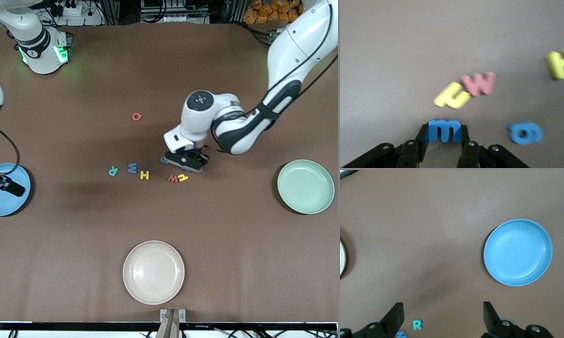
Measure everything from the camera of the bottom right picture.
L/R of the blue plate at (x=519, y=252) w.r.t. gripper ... right
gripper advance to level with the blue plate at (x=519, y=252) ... 9.9 in
